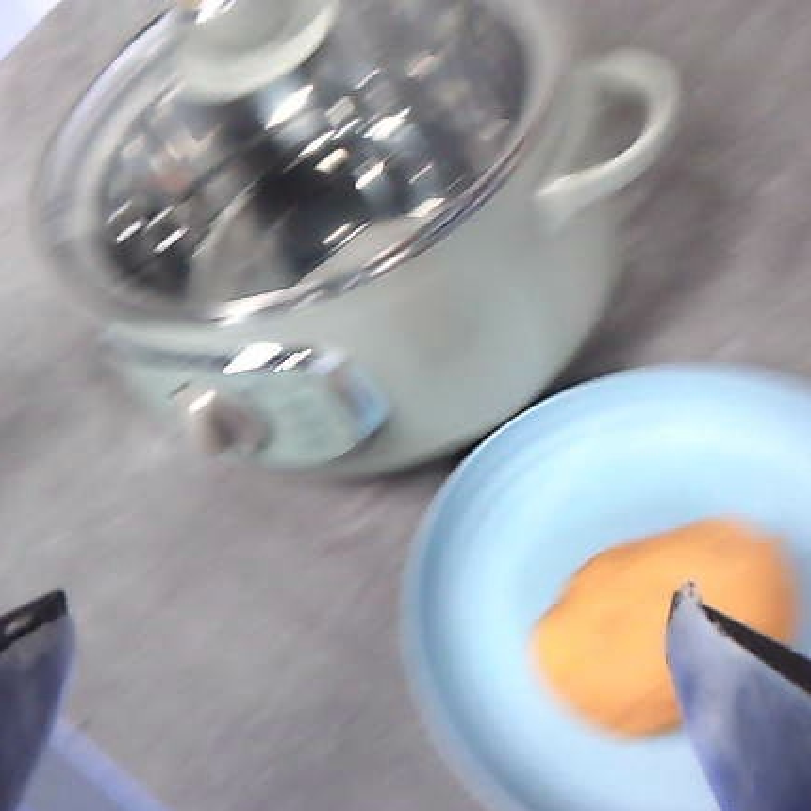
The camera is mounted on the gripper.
Operator: Which way, right or left, would I slide the gripper in a photo edit to move it toward the knob?
Robot: left
Operator: After mirroring the image top-to-bottom, on which side of the gripper, left or right, would the knob sit?
Robot: left
